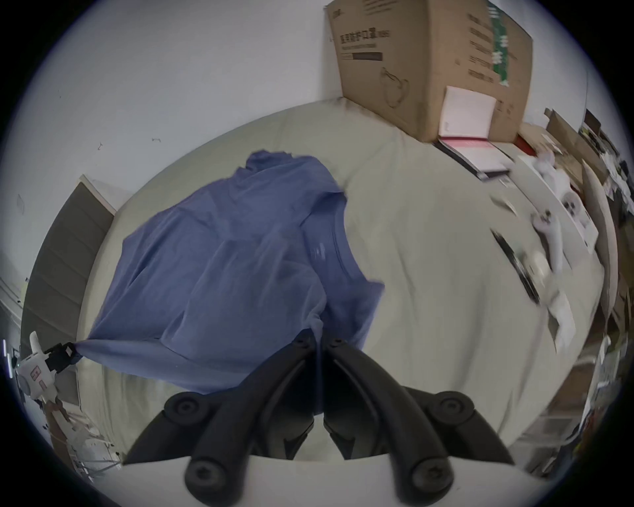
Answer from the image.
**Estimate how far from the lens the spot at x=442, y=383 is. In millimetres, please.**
Approximately 135 millimetres.

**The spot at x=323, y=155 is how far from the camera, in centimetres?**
The camera is 37.3 centimetres from the spot at x=323, y=155.

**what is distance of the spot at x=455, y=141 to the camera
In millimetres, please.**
327 millimetres or so.

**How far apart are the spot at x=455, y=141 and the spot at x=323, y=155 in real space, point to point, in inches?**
The distance is about 13.3 inches.

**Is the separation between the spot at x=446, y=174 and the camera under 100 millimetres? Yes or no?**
no

